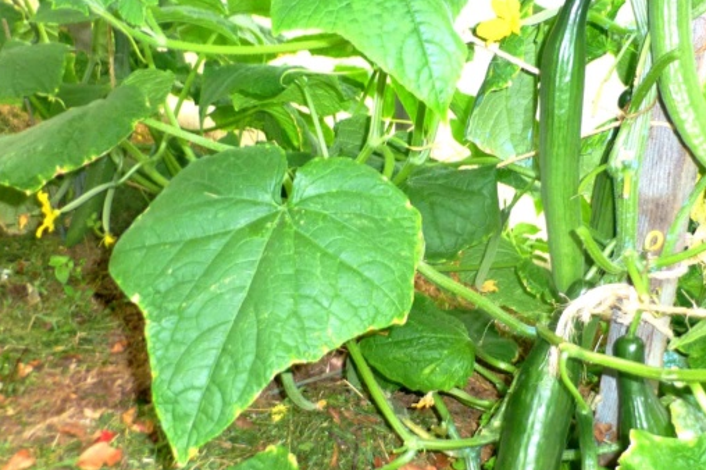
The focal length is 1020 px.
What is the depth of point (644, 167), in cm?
83.1
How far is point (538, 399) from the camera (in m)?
0.81
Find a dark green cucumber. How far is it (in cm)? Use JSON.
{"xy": [566, 123], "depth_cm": 77.1}
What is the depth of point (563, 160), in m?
0.79
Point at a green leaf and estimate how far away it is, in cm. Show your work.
Pixel: (259, 278)
Endpoints: (152, 355), (393, 187)
Size in pixels = √((393 - 152)² + (355 - 187)²) = 294 px
Real size ≈ 19.4 cm
Depth = focal length × real size / size in pixels = 1020 × 19.4 / 294 = 67.3 cm
